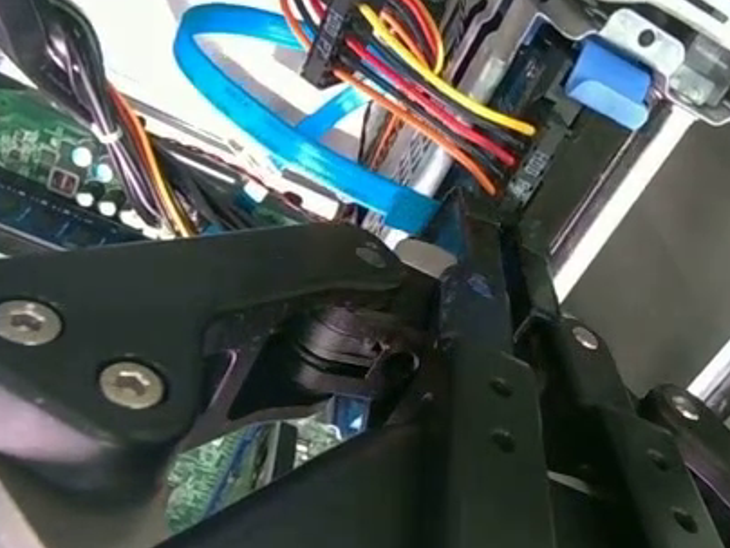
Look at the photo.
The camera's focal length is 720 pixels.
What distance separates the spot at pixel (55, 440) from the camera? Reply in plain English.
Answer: Close to 6.7 centimetres.
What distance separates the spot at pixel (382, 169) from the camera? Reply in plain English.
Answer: Close to 22.8 centimetres.
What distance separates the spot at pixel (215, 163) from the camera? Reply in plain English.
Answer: Close to 26.0 centimetres.
